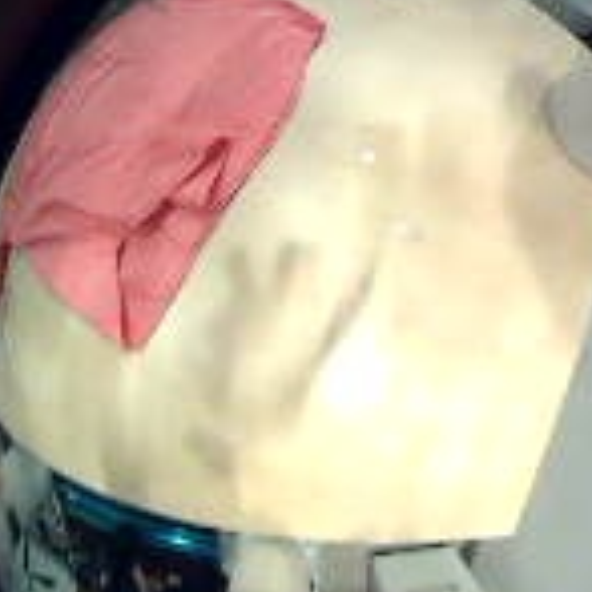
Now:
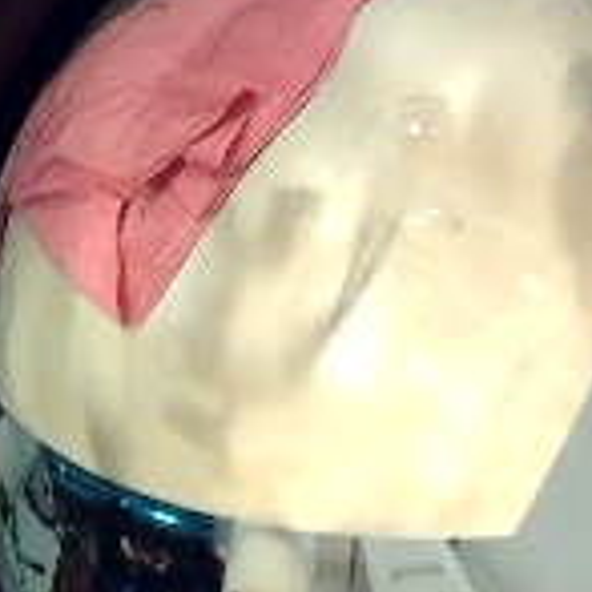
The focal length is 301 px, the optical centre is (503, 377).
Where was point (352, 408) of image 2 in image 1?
[343, 418]
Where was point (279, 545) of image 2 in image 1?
[279, 552]
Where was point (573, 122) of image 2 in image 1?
[520, 132]
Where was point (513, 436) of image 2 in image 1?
[501, 433]
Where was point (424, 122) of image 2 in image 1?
[381, 152]
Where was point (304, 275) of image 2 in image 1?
[288, 299]
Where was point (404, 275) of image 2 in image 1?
[378, 290]
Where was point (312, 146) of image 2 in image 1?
[284, 180]
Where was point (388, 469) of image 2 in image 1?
[384, 474]
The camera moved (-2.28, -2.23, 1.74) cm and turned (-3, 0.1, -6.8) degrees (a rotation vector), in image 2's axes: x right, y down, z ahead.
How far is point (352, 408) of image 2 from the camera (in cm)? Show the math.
In image 1: (343, 418)
Lens distortion: too large to triangulate
Depth ~ 26.4 cm
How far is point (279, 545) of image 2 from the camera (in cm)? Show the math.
In image 1: (279, 552)
Lens distortion: too large to triangulate
Depth ~ 24.6 cm
